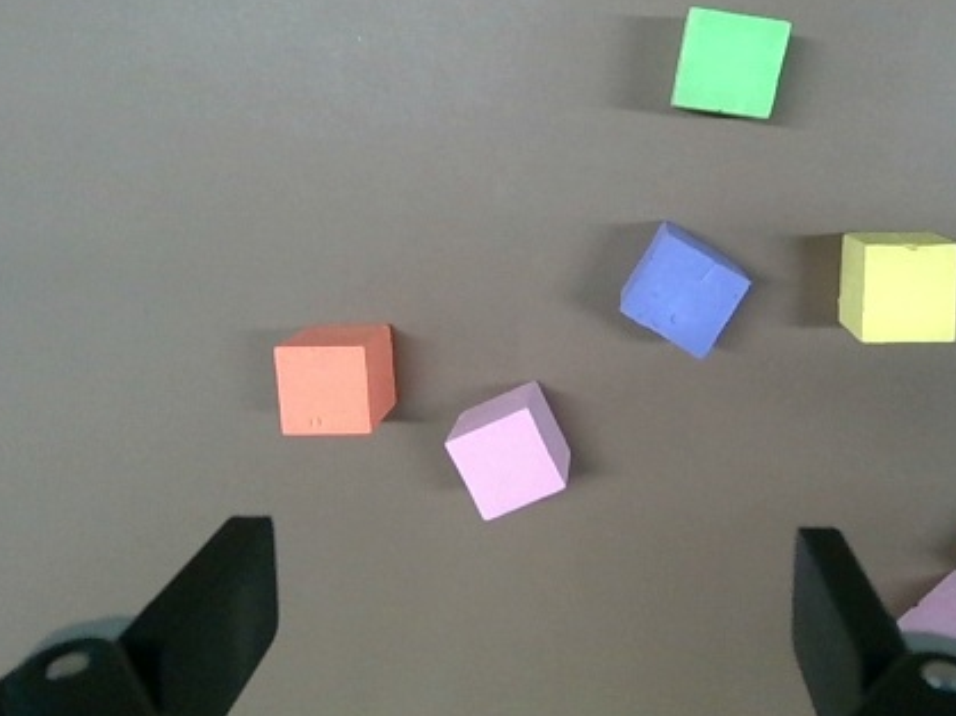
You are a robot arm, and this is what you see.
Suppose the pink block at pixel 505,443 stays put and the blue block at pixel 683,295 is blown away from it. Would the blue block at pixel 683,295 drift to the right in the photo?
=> yes
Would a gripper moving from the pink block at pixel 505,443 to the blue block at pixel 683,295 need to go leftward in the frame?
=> no
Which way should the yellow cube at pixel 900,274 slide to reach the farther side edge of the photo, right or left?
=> left
